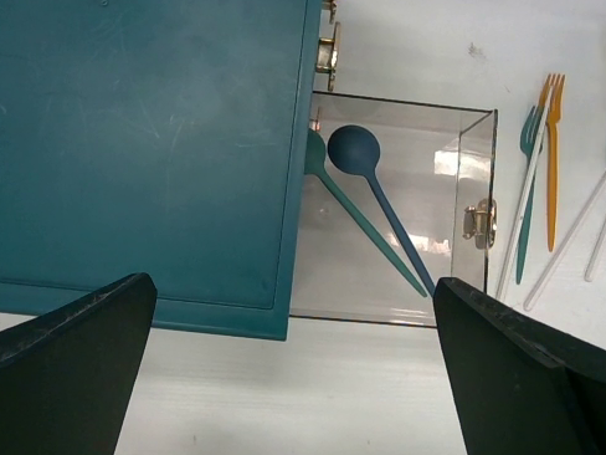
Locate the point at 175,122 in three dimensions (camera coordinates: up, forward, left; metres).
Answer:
(0.054, 0.251, 0.065)

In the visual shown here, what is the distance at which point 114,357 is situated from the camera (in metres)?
0.12

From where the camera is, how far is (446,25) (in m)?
0.50

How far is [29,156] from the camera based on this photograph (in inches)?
9.70

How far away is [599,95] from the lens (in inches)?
19.52

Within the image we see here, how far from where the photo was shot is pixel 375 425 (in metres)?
0.46

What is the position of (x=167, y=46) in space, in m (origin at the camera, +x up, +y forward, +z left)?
(0.094, 0.254, 0.071)

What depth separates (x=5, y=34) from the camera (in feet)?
0.82

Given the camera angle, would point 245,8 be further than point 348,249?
No

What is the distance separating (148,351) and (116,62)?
297 mm

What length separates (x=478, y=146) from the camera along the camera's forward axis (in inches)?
19.20

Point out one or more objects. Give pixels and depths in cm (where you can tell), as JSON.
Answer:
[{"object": "dark blue spoon", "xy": [354, 151], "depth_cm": 38.2}, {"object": "teal utensil", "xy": [369, 231], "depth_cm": 38.9}, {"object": "clear plastic drawer", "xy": [416, 107]}]

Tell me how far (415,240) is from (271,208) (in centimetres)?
26.5

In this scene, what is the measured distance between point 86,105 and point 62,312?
0.569ft

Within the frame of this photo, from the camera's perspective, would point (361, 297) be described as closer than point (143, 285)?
No

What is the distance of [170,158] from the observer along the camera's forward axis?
249 mm

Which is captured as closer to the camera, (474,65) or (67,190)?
(67,190)

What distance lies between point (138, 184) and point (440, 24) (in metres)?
0.39
